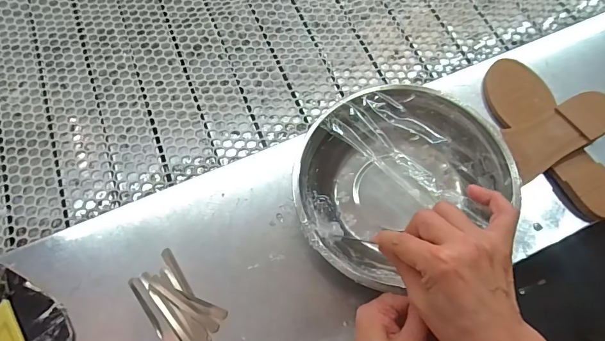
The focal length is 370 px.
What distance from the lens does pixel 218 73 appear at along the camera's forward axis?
54.4 cm

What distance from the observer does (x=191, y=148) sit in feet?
1.646

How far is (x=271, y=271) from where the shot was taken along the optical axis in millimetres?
408

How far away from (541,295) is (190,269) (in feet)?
3.791

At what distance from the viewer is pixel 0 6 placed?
23.05 inches

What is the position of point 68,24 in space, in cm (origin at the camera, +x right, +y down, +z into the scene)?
(-36.6, -22.8, 58.3)

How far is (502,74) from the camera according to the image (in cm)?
49.9

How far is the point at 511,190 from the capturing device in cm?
36.5

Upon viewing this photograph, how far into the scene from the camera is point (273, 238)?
0.423m

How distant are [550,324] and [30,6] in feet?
4.828

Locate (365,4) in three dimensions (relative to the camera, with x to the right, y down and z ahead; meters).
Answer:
(0.100, -0.263, 0.592)

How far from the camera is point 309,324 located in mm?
386

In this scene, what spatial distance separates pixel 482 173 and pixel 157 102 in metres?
0.428

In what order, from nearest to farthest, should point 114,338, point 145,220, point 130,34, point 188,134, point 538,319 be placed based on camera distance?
1. point 114,338
2. point 145,220
3. point 188,134
4. point 130,34
5. point 538,319

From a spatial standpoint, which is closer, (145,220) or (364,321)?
(364,321)

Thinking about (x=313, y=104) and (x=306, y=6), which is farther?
(x=306, y=6)

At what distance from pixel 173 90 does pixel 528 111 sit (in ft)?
1.570

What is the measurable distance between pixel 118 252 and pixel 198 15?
1.238ft

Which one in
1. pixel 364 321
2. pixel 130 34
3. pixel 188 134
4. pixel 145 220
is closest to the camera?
pixel 364 321

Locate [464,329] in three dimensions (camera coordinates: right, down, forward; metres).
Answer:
(0.113, 0.111, 0.259)

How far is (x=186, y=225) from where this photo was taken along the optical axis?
0.429 metres

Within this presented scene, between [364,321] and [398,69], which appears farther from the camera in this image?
[398,69]

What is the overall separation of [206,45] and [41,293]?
385 mm
